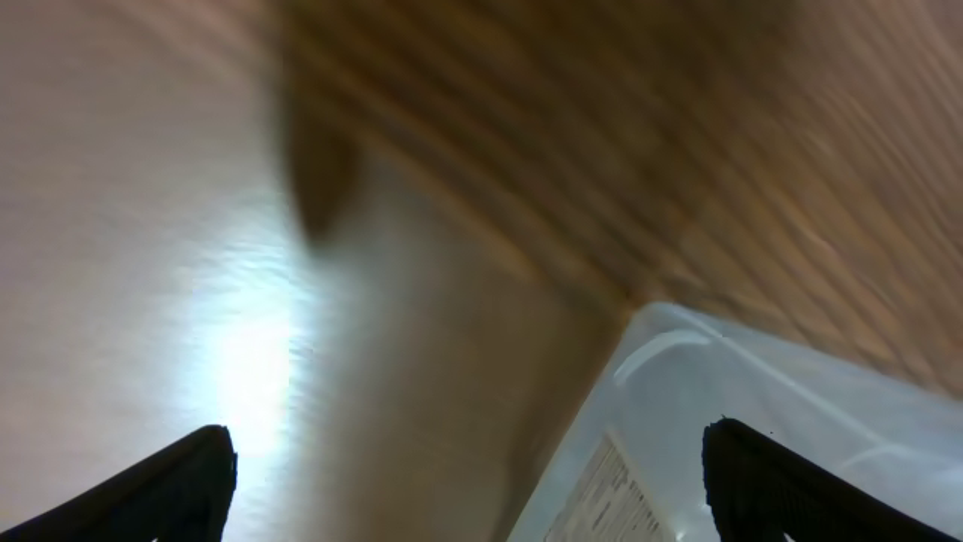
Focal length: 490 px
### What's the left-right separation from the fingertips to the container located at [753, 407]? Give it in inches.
right: 4.4 inches

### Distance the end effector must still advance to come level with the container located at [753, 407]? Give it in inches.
~3.4 inches

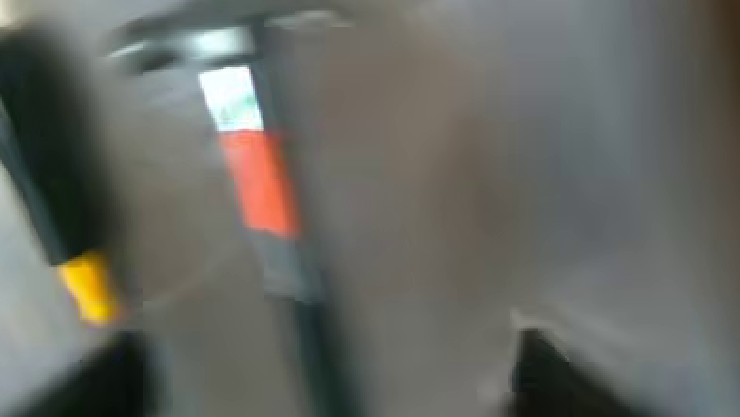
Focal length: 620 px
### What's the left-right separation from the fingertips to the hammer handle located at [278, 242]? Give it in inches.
left: 0.6 inches

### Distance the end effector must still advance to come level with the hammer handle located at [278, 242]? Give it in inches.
~4.5 inches

